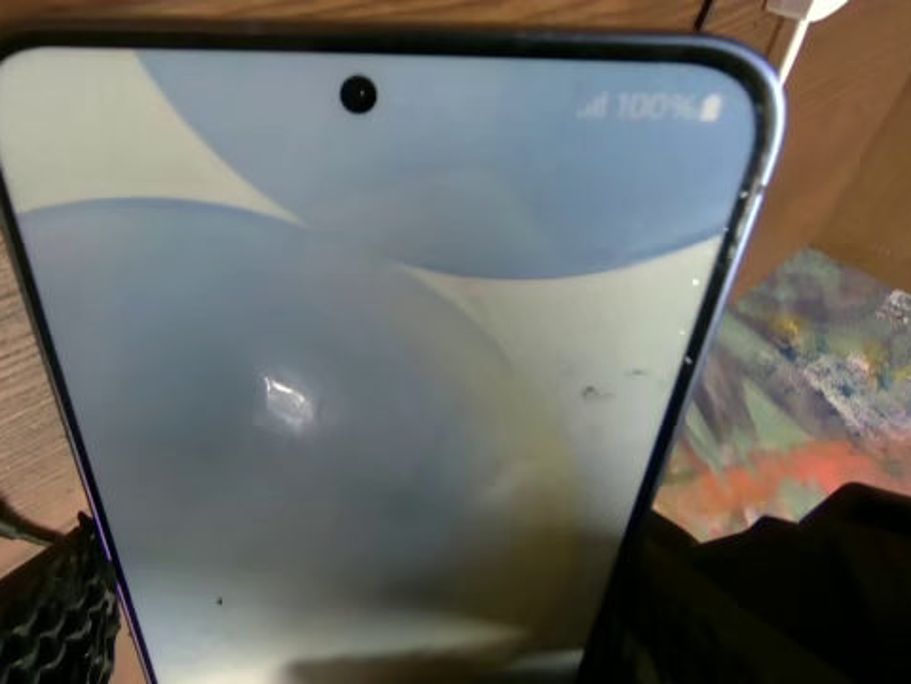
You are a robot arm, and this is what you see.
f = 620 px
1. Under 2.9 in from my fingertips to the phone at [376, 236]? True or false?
True
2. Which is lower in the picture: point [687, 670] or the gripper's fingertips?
Point [687, 670]
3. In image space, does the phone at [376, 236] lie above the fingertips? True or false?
True
